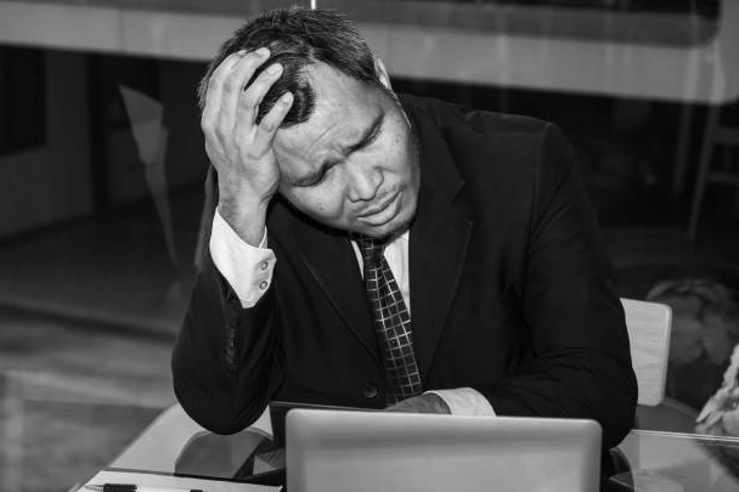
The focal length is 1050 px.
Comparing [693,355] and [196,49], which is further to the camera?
[196,49]

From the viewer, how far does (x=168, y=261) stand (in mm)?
4800

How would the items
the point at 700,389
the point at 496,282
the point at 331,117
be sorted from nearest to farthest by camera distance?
the point at 331,117
the point at 496,282
the point at 700,389

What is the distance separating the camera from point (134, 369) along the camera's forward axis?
3.89 meters

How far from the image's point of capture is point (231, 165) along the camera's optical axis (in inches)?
63.7

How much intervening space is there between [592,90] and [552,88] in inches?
7.9

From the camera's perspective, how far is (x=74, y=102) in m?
4.94

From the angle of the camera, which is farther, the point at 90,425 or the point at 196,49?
the point at 196,49

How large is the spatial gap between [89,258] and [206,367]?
3.26 metres

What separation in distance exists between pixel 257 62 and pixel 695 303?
2.44 metres

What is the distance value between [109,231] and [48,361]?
1.15 metres

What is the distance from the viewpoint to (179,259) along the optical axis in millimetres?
4772

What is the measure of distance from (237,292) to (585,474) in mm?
736

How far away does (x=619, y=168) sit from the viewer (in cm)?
523

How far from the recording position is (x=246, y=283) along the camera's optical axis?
1.69 metres

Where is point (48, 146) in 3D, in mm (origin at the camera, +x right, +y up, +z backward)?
(-1503, 466, -4909)

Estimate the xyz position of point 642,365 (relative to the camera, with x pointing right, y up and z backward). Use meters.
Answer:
(0.53, -0.23, -2.05)

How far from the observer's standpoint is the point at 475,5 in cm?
501

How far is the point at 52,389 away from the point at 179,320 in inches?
26.3

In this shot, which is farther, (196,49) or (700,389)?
(196,49)

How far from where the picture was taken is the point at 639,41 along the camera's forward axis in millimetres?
4959

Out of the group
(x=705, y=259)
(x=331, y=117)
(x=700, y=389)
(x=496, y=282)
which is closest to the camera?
(x=331, y=117)

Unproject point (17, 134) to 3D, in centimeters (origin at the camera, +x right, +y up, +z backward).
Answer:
(-164, 52, -489)
